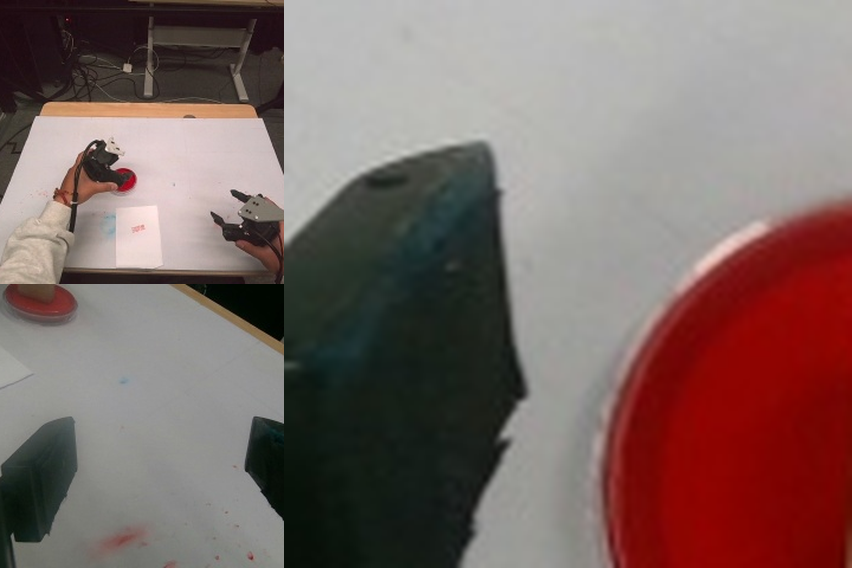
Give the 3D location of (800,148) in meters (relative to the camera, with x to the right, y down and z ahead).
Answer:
(0.036, -0.021, 0.181)

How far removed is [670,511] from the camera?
0.155 metres

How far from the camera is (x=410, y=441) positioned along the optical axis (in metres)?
0.088

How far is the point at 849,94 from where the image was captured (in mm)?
182

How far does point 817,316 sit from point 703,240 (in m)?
0.028

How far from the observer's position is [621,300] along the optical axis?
0.181 meters

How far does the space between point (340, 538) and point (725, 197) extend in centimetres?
11.4

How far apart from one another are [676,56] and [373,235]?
0.108m

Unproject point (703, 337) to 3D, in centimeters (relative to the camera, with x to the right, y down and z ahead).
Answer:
(1.9, 0.7, 16.1)

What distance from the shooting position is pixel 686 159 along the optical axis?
0.186 meters

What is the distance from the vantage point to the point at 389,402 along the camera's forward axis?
0.085 meters

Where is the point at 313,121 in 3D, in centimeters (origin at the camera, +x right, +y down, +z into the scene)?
(-4.0, -2.7, 20.7)

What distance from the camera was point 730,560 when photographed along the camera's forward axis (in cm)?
15.1

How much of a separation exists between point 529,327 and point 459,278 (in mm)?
84

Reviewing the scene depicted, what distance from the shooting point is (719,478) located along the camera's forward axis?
0.508ft

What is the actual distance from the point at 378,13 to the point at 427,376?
0.132 m

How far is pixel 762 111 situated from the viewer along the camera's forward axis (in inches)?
7.28
